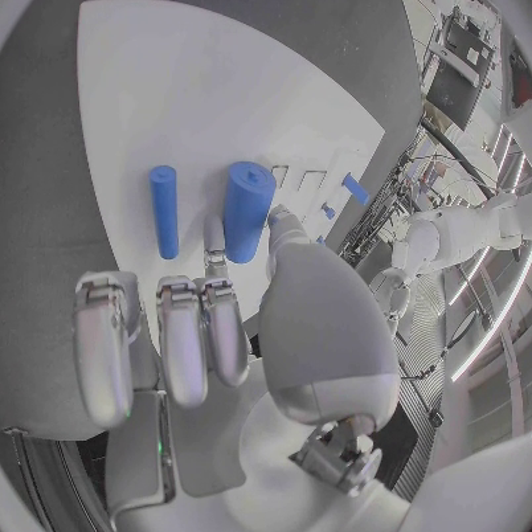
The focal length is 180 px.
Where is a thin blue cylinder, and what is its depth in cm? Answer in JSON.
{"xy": [164, 211], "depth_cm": 8.9}
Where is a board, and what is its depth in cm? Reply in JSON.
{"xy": [172, 86], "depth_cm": 6.5}
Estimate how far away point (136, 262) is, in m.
0.113
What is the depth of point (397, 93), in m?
0.197
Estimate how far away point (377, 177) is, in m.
0.413
